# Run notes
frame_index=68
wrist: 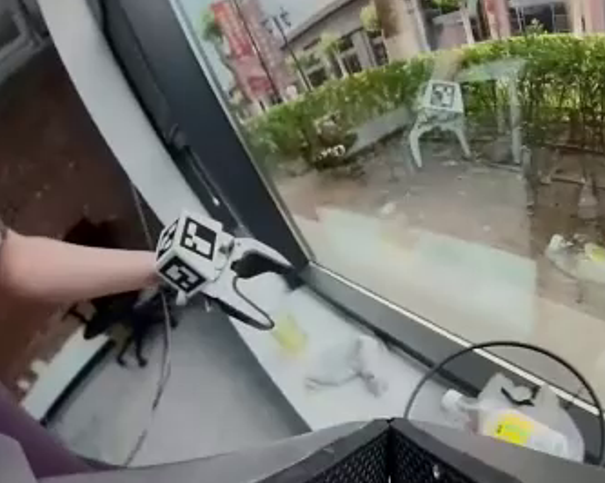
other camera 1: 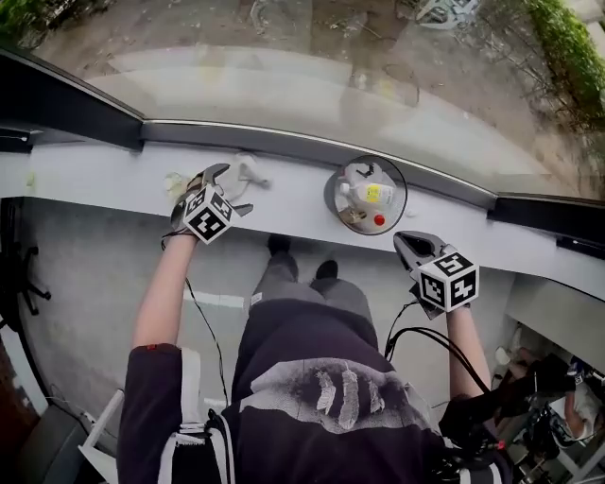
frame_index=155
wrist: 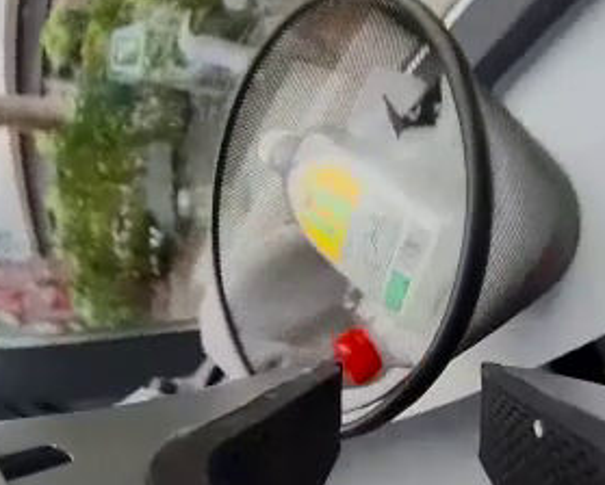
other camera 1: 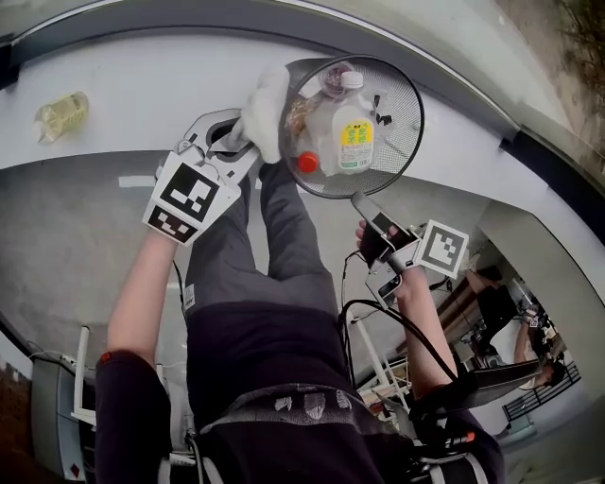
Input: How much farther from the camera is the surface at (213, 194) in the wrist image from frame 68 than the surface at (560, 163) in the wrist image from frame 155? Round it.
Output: 126 centimetres
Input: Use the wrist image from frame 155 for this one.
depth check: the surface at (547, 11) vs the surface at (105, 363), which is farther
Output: The surface at (105, 363)
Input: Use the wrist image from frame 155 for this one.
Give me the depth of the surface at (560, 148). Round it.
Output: Around 24 centimetres
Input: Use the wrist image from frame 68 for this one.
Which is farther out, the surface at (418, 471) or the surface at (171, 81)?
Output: The surface at (171, 81)
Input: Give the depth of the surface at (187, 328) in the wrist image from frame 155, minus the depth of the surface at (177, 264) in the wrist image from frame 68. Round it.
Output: 42 centimetres
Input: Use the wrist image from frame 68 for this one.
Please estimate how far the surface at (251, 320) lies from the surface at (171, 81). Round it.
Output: Around 62 centimetres
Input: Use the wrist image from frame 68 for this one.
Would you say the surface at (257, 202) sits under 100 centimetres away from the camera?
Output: Yes
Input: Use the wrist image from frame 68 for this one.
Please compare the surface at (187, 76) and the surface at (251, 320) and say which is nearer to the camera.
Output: The surface at (251, 320)
